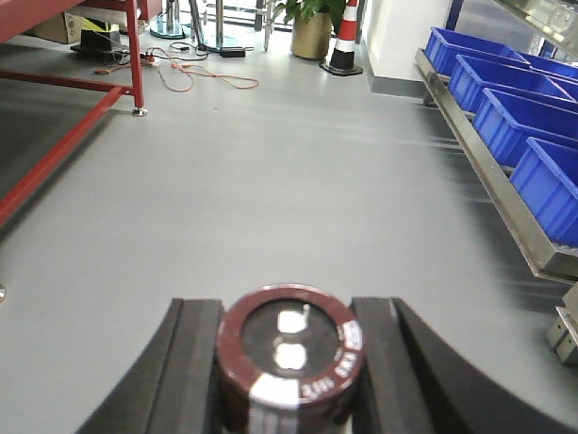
Question: Based on this photo, what's the distance between the shelf at (483,174) and the cylindrical capacitor at (291,358), in m? Leave out the unit.
Answer: 1.79

Question: What's the range from the camera to the shelf at (483,174), in m? Leave out the unit.
Answer: 1.73

Question: Distance, pixel (480,158) to pixel (503,112), in m? Leave out the unit.
Answer: 0.18

Question: What is the distance between the camera and pixel (288,252), in m? Leave out the unit.
Answer: 1.72

Question: From pixel (501,309), how far is pixel (117,90), in m? Leave out the unit.
Answer: 2.04

Question: What is the distance between the camera and pixel (503,112), in m? Leave out the unit.
Answer: 1.70

Question: Given the cylindrical capacitor at (291,358) and pixel (232,90), return the one closer to the camera.
Answer: cylindrical capacitor at (291,358)

Question: Ranking pixel (153,281) and pixel (480,158) by distance from the camera, which comes out farther?
Answer: pixel (480,158)

